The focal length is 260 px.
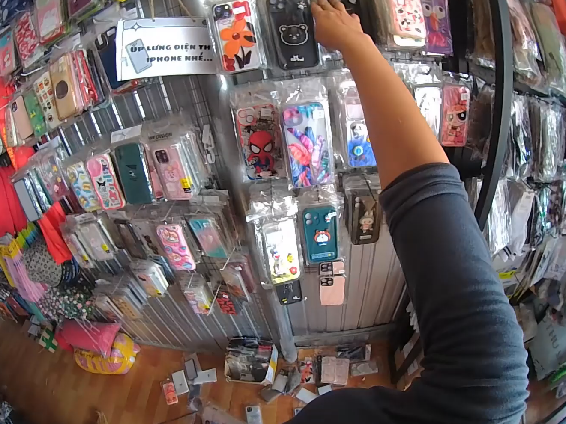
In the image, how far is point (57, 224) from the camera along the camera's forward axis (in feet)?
2.38

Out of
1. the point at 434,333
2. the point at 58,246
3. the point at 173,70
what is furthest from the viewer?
the point at 58,246

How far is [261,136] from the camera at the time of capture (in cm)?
52.2

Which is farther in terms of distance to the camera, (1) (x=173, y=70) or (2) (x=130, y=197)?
(2) (x=130, y=197)

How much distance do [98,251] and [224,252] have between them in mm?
533

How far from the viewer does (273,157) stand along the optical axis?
1.801 ft

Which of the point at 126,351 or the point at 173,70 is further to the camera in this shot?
the point at 126,351

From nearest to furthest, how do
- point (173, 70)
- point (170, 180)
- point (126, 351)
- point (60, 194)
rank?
point (173, 70) → point (170, 180) → point (60, 194) → point (126, 351)

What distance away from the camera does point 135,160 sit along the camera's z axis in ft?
1.85

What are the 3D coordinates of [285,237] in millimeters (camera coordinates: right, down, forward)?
(6, 58, 605)

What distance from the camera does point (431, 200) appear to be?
21.2 centimetres

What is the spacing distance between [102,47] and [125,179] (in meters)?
0.35

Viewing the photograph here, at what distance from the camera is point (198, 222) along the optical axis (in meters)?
0.69

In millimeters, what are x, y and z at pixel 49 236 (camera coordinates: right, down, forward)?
(-920, 92, 736)

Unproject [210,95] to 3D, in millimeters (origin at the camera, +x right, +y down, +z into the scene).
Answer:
(-164, -274, 556)

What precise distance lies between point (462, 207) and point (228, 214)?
632 millimetres

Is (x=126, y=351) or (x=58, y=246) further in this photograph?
(x=126, y=351)

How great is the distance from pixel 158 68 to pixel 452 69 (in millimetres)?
700

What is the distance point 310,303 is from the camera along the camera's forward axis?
1126 mm

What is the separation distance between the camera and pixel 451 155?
60.7cm

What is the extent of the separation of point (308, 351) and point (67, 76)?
168.0cm

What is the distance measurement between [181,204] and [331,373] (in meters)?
1.20

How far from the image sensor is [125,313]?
1028mm
